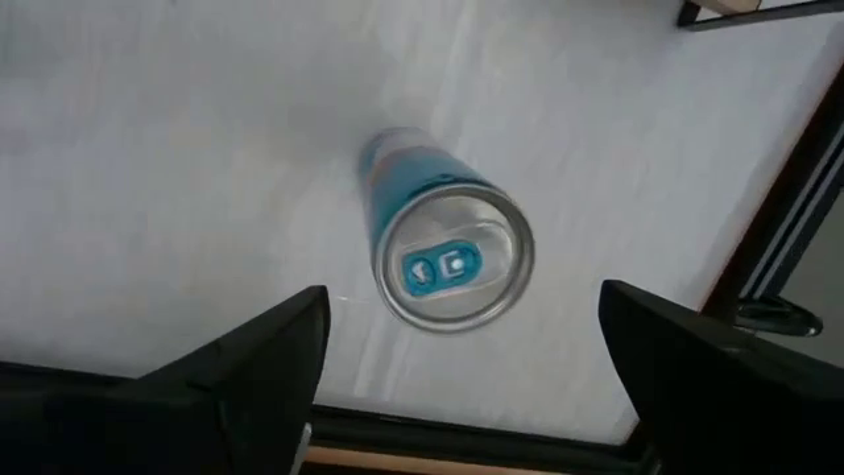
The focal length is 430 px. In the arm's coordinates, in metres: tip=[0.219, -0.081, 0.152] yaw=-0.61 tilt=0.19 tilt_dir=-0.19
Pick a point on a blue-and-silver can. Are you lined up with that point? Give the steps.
Blue-and-silver can: pixel (449, 257)
Spot straight below the gripper: (438, 273)
Gap right in the image: about 0.004 m
Gap up in the image: about 0.005 m
Image right, in the arm's axes = (cos(yaw), sin(yaw)) = (cos(-0.61), sin(-0.61)) = (0.820, -0.573)
Image up, in the arm's axes = (-sin(yaw), cos(yaw)) = (0.573, 0.820)
Move = gap right * image right + gap up * image up = 0.004 * (0.820, -0.573) + 0.005 * (0.573, 0.820) = (0.006, 0.002) m
New position = tip + move = (0.219, -0.081) + (0.006, 0.002) = (0.225, -0.079) m
Length of the move = sqrt(0.006^2 + 0.002^2) = 0.006 m
Lined up (within 0.02 m)? 0.006 < 0.02, so yes
